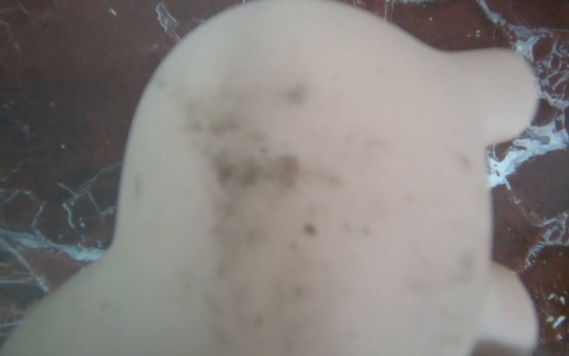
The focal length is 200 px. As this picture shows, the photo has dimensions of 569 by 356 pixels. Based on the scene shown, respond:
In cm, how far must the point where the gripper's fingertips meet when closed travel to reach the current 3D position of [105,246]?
10.8

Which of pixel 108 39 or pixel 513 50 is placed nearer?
pixel 108 39

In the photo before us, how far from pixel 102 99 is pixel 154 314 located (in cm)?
13.2

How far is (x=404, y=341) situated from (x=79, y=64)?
0.630 ft

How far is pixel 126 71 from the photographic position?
12.1 centimetres

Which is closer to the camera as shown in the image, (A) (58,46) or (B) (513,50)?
(A) (58,46)

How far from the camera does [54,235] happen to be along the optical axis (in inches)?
4.49

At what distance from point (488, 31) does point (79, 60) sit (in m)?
0.277

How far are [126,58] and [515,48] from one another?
27.2cm

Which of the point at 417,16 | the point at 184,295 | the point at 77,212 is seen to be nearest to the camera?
the point at 184,295

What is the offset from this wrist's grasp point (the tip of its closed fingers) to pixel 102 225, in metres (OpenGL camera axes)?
(-0.107, 0.024, -0.022)

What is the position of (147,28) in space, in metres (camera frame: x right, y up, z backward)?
(-0.084, 0.086, -0.123)

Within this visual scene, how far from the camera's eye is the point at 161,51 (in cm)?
12.3

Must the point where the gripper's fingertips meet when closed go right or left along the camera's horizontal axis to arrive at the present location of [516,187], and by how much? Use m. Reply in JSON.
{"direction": "right", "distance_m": 0.170}

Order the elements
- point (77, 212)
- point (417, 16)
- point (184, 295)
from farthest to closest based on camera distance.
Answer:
point (417, 16)
point (77, 212)
point (184, 295)

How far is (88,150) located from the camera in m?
0.117

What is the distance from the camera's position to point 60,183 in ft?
0.379

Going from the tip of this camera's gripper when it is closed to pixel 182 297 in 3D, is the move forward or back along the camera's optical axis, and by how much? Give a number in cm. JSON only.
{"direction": "back", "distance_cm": 5.2}

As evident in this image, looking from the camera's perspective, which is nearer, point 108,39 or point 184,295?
point 184,295

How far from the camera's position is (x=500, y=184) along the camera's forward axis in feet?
0.472

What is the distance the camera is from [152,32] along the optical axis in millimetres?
123

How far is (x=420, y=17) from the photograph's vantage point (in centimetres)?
14.2

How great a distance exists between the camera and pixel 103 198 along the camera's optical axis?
0.385 feet

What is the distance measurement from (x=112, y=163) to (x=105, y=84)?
4.5 cm

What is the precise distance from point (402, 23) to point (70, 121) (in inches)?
8.73

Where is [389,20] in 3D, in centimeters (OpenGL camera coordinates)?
(7.4, 10.3, -13.9)

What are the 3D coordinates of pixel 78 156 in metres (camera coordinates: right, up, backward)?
(-0.121, 0.011, -0.117)
